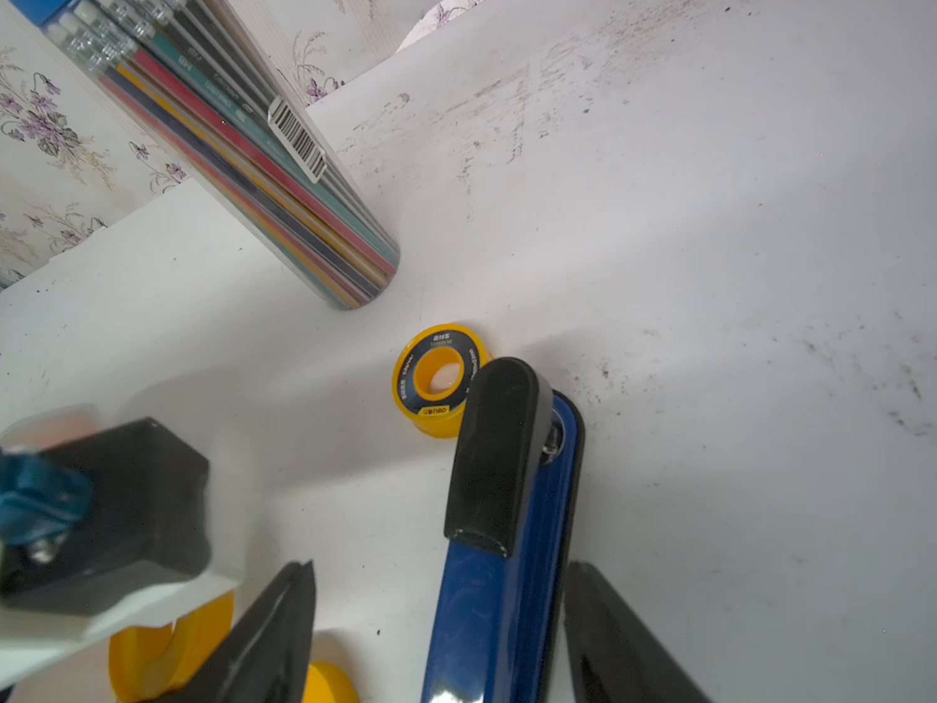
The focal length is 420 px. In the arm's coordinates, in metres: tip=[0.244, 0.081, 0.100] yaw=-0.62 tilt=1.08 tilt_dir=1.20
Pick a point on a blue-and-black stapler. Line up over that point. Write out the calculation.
Blue-and-black stapler: at (508, 559)
Spot straight below the gripper: (499, 599)
Gap right in the picture ≈ 0.005 m
Gap up in the picture ≈ 0.010 m
Picture right, in the arm's axes = (cos(yaw), sin(yaw)) = (cos(-0.62), sin(-0.62)) = (0.814, -0.581)
Picture up, in the arm's axes = (-sin(yaw), cos(yaw)) = (0.581, 0.814)
Move = gap right × picture right + gap up × picture up = 0.005 × (0.814, -0.581) + 0.010 × (0.581, 0.814) = (0.010, 0.005) m
New position = tip + move = (0.244, 0.081) + (0.010, 0.005) = (0.254, 0.086) m
Length of the move = √(0.010² + 0.005²) = 0.011 m
Lined up before the move (within 0.02 m)? 0.011 < 0.02, so yes
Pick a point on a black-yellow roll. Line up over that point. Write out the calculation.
Black-yellow roll: at (436, 377)
Spot straight below the gripper: (499, 599)
Gap right in the picture ≈ -0.038 m
Gap up in the picture ≈ 0.100 m
Picture right, in the arm's axes = (cos(yaw), sin(yaw)) = (cos(-0.62), sin(-0.62)) = (0.814, -0.581)
Picture up, in the arm's axes = (-sin(yaw), cos(yaw)) = (0.581, 0.814)
Move = gap right × picture right + gap up × picture up = -0.038 × (0.814, -0.581) + 0.100 × (0.581, 0.814) = (0.027, 0.103) m
New position = tip + move = (0.244, 0.081) + (0.027, 0.103) = (0.271, 0.184) m
Length of the move = √(0.027² + 0.103²) = 0.106 m
Lined up before the move (within 0.02 m)? 0.106 ≥ 0.02, so no
